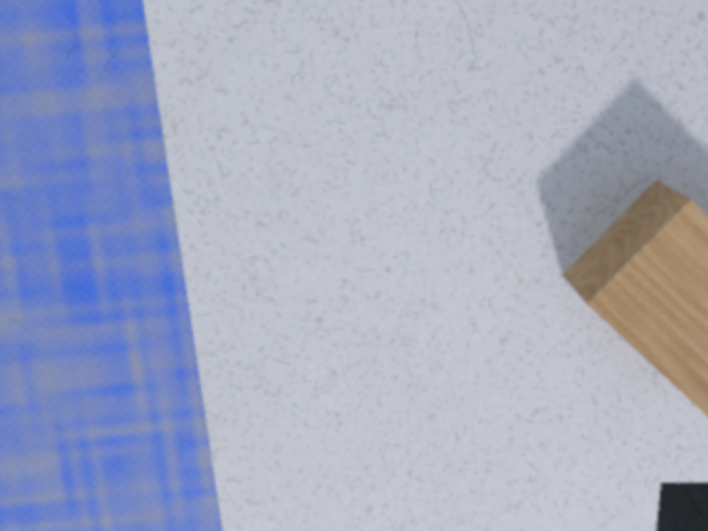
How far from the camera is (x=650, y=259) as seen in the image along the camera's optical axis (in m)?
0.25

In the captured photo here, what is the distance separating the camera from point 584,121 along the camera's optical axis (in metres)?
0.27

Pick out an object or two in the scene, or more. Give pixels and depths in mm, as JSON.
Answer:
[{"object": "block", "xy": [692, 302], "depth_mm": 249}]

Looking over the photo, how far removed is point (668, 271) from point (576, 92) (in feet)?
0.15

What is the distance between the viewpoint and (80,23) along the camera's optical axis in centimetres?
25.6

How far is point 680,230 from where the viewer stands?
246mm

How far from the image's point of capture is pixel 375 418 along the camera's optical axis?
278mm

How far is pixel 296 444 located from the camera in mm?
279

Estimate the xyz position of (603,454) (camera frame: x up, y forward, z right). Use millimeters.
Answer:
(-44, 283, 58)

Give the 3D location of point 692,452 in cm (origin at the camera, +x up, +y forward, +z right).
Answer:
(-4.4, 28.4, 7.9)

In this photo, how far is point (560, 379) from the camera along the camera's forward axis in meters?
0.28

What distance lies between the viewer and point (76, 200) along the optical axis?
265mm
